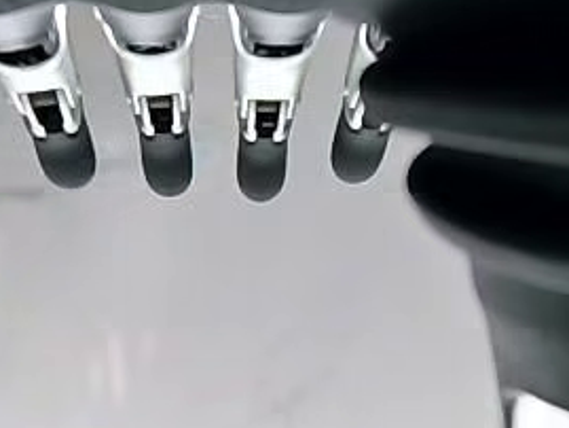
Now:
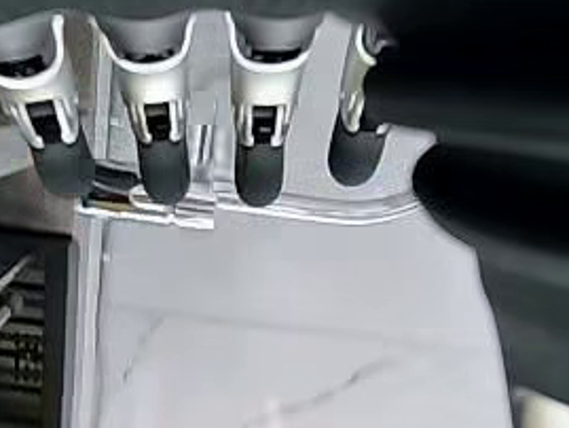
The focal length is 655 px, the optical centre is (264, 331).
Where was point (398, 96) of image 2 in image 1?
on the gripper
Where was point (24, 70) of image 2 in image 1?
on the gripper
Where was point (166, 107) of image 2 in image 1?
on the gripper
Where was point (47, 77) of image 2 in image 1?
on the gripper
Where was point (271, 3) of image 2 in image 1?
on the gripper
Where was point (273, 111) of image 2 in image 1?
on the gripper
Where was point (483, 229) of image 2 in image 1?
on the gripper
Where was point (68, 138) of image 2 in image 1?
on the gripper
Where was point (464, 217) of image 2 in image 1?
on the gripper
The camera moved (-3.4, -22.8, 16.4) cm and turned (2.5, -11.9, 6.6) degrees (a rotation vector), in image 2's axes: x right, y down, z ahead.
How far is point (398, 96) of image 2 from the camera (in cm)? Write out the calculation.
Match in image 1: it moves with the camera, so can't triangulate
Depth ~ 6.3 cm
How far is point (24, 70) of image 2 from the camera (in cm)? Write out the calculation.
Match in image 1: it moves with the camera, so can't triangulate
Depth ~ 11.7 cm
